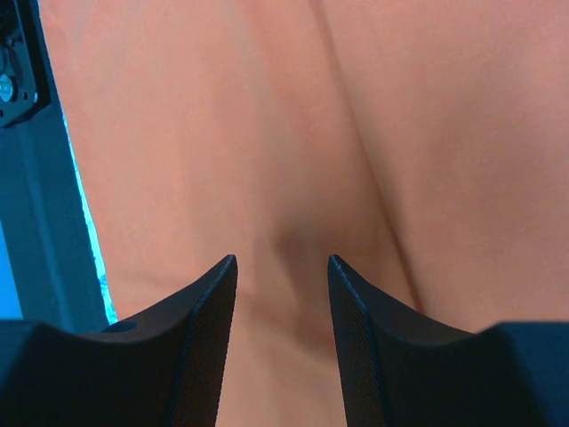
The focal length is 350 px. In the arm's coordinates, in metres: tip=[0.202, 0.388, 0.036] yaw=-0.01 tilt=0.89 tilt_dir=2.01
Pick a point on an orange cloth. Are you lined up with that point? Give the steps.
Orange cloth: pixel (388, 133)
Spot straight below the gripper: (301, 254)
Gap right in the picture ≈ 0.039 m
Gap up in the picture ≈ 0.053 m
Picture right, in the arm's axes = (cos(yaw), sin(yaw)) = (cos(-0.01), sin(-0.01)) = (1.000, -0.010)
Picture up, in the arm's axes = (-sin(yaw), cos(yaw)) = (0.010, 1.000)
Move = gap right × picture right + gap up × picture up = 0.039 × (1.000, -0.010) + 0.053 × (0.010, 1.000) = (0.040, 0.053) m
Goal = tip + move = (0.202, 0.388) + (0.040, 0.053) = (0.242, 0.441) m
Length of the move = √(0.040² + 0.053²) = 0.066 m
Lined up (within 0.02 m)? 0.066 ≥ 0.02, so no
